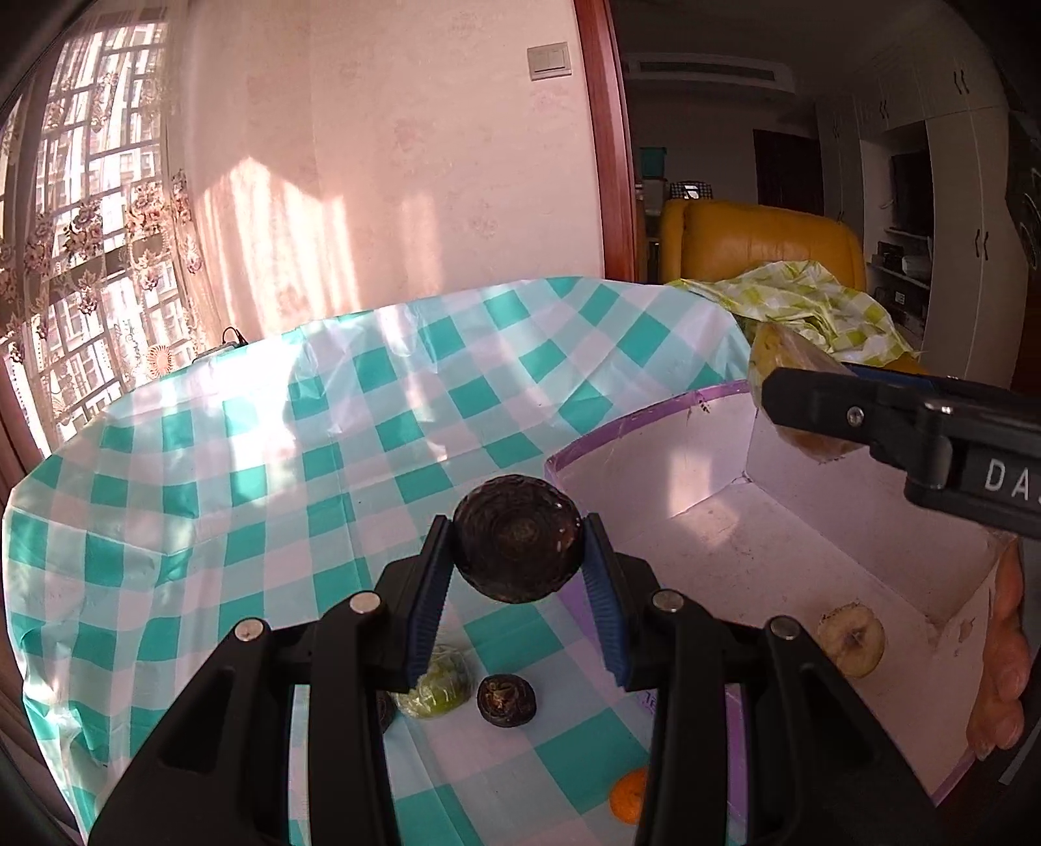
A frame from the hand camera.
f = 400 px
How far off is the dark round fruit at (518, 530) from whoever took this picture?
0.110 m.
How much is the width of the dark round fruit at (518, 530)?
I'd put it at 0.037 m.
